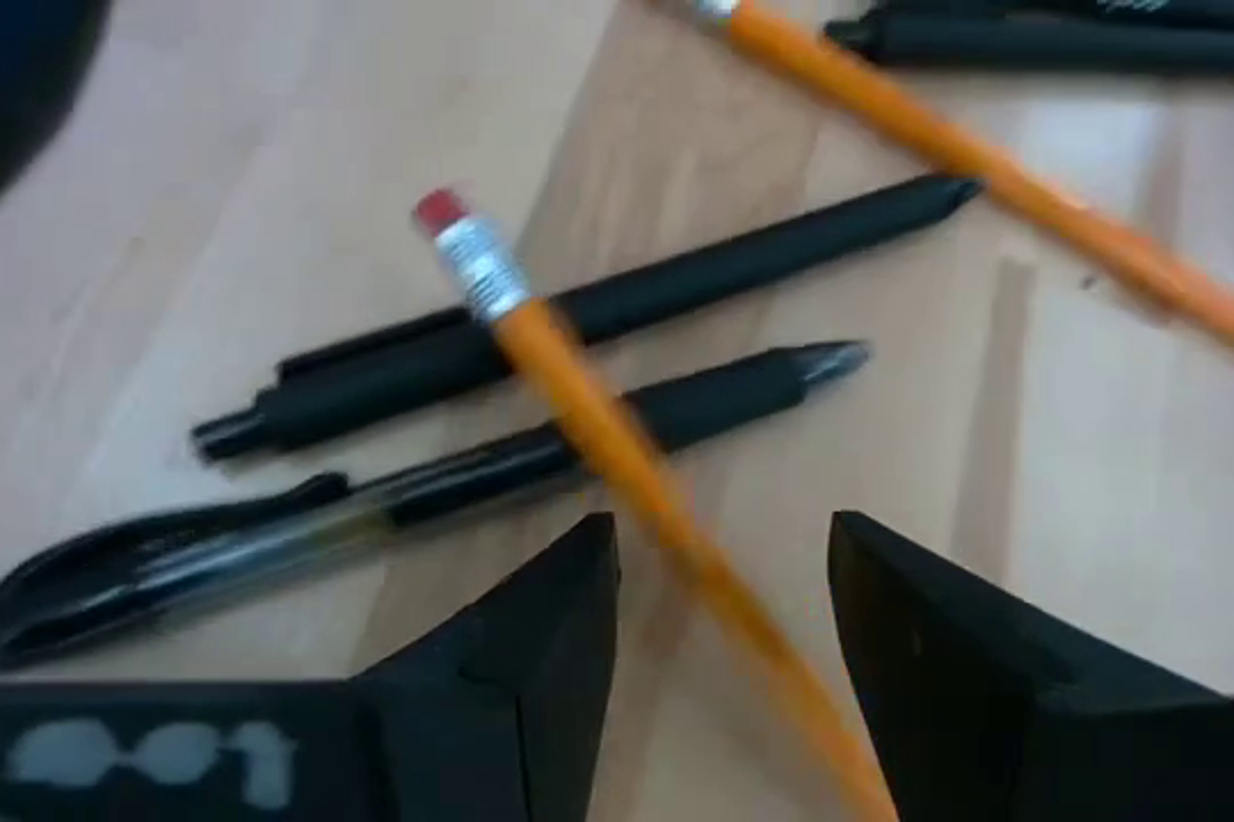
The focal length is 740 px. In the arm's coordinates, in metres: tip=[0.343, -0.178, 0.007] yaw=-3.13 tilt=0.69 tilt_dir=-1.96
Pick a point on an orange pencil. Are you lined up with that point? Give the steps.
Orange pencil: at (611, 446)
Going straight down, the gripper lands at: (707, 553)
Gap right in the image ~ -0.017 m
Gap up in the image ~ 0.015 m
Image right, in the arm's axes = (cos(yaw), sin(yaw)) = (cos(-3.13), sin(-3.13)) = (-1.000, -0.012)
Image up, in the arm's axes = (-sin(yaw), cos(yaw)) = (0.012, -1.000)
Move = gap right * image right + gap up * image up = -0.017 * (-1.000, -0.012) + 0.015 * (0.012, -1.000) = (0.017, -0.015) m
Target = tip + move = (0.343, -0.178) + (0.017, -0.015) = (0.360, -0.193) m
Distance to move = sqrt(0.017**2 + (-0.015)**2) = 0.023 m
Lined up (within 0.02 m)? 0.023 >= 0.02, so no
